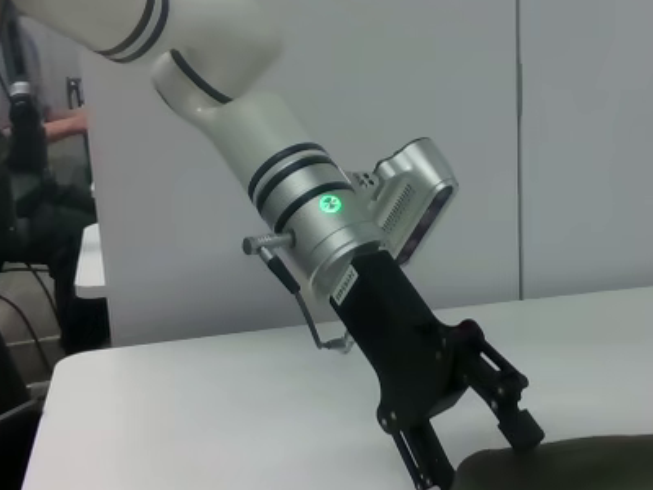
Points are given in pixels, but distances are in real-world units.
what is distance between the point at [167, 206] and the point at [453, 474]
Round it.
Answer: about 43 cm
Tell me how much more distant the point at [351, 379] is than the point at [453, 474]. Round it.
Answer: about 21 cm
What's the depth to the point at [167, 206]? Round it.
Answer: about 91 cm
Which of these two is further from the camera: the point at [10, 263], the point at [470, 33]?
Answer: the point at [10, 263]
